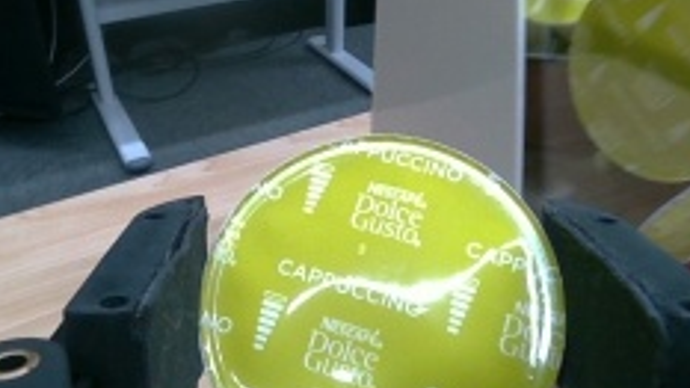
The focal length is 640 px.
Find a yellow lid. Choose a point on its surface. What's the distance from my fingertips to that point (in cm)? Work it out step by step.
Where the fingertips would meet: pixel (366, 247), depth ~ 11.2 cm
Yellow lid: pixel (383, 318), depth ~ 8.4 cm
Forward = object depth - fingertip depth = 8.4 - 11.2 = -2.8 cm
Right of the fingertips ~ 0.0 cm
Down from the fingertips ~ 0.8 cm
Distance = sqrt(forward**2 + right**2 + down**2) = sqrt((-2.8)**2 + 0.0**2 + 0.8**2) = 2.9 cm
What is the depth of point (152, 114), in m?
1.77
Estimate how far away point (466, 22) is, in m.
0.20
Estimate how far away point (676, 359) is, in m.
0.07
